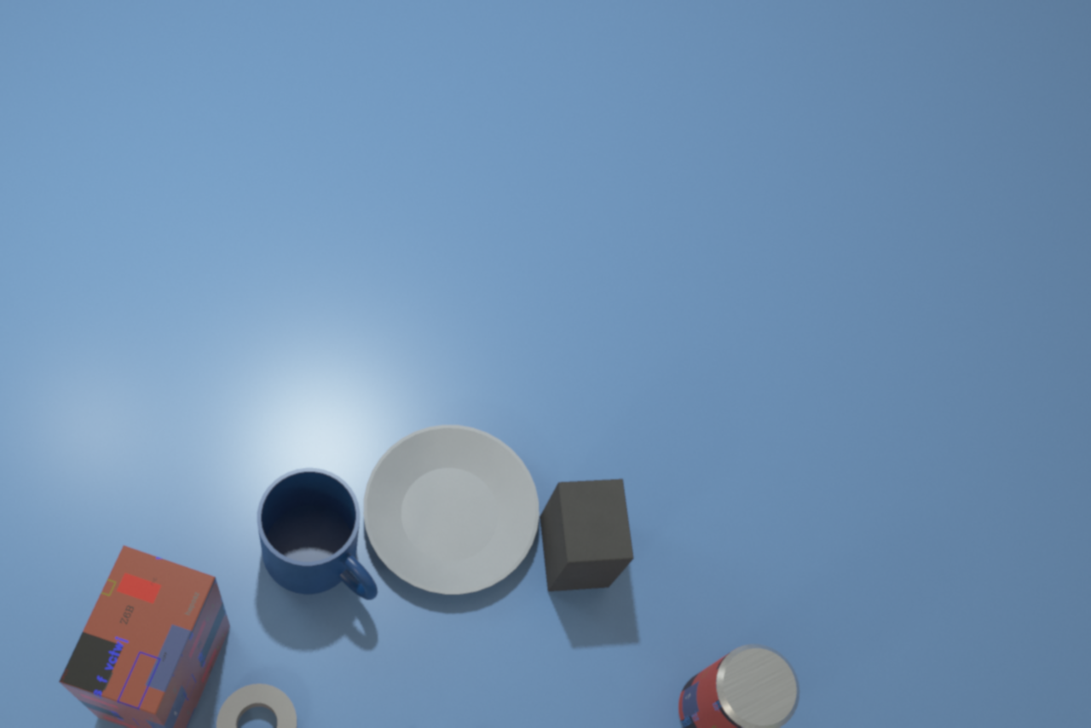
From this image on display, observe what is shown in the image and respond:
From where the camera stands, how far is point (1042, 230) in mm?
1329

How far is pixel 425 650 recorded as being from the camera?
1.049m

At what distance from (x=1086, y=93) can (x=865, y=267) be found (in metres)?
0.380

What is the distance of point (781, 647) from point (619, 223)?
17.11 inches

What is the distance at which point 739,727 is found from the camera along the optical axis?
37.50 inches

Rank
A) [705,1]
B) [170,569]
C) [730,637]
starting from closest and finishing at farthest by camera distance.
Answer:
[170,569], [730,637], [705,1]

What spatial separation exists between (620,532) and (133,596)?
0.375 m

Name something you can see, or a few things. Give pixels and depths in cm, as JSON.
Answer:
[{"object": "can", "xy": [741, 691], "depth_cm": 95.4}, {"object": "plate", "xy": [451, 509], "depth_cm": 109.7}]

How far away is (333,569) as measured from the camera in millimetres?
1003

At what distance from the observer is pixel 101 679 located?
0.842 metres

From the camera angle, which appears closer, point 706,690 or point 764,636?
point 706,690

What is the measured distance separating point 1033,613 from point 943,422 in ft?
0.636

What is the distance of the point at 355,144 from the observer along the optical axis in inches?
48.58

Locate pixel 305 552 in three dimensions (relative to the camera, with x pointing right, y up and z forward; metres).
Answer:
(-0.202, -0.159, 1.061)

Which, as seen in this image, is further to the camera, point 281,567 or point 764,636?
point 764,636

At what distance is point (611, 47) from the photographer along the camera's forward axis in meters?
1.333

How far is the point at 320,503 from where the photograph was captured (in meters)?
1.071

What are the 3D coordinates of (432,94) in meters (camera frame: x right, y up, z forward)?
(-0.114, 0.273, 1.273)
